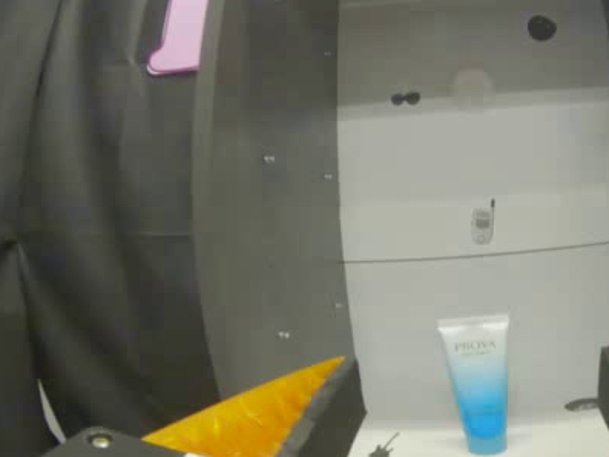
Query: depth from camera for the cabinet shelf near column 422, row 454
[cm]
Result: 39 centimeters or so.
Query: Checking: how far is the spot at pixel column 488, row 115 from my camera right now in cm?
Result: Roughly 58 centimeters from the viewpoint.
Query: Report the point-to-point distance between the cabinet shelf near column 422, row 454 and the spot at pixel column 488, row 115. [cm]
Result: Somewhere around 47 centimeters.
Query: Which object lies further away from the lens, the spot at pixel column 408, row 411 or the spot at pixel column 457, row 51?
Result: It would be the spot at pixel column 457, row 51.
